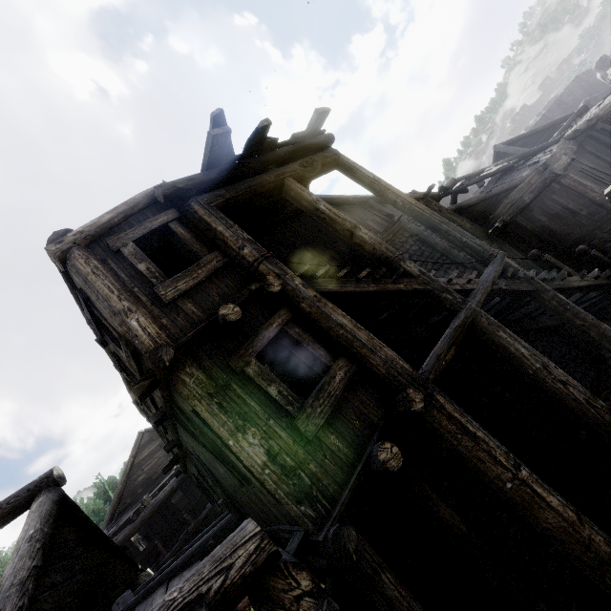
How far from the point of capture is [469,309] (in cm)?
587

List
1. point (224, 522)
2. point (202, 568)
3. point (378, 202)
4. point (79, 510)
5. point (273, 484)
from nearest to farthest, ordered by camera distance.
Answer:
point (202, 568) → point (273, 484) → point (224, 522) → point (79, 510) → point (378, 202)

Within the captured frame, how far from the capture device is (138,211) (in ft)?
17.9

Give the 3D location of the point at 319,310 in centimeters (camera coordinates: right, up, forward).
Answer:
(22, -8, 495)

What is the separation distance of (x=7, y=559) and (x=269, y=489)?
145ft

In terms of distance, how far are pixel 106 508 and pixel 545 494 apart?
1531 inches

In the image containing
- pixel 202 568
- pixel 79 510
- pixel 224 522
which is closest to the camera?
pixel 202 568

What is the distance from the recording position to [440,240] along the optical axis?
11.1 meters

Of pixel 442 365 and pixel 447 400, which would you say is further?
pixel 442 365

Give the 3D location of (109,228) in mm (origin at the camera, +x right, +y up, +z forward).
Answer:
(-3259, 1276, 5074)

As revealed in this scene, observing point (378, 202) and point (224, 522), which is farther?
point (378, 202)

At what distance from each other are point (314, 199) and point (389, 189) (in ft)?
7.82

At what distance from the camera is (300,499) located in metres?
3.44

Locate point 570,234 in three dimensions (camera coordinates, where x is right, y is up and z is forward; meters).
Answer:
(10.94, 2.94, 12.62)

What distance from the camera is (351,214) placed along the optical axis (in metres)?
10.7

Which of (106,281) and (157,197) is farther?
(157,197)

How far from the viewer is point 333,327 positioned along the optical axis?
4.86 metres

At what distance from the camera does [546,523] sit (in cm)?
394

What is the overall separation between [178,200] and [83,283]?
228 centimetres

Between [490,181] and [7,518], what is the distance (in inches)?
775

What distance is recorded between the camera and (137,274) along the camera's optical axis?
4793mm

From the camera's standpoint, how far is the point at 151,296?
4621 mm

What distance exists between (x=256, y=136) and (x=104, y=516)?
1518 inches
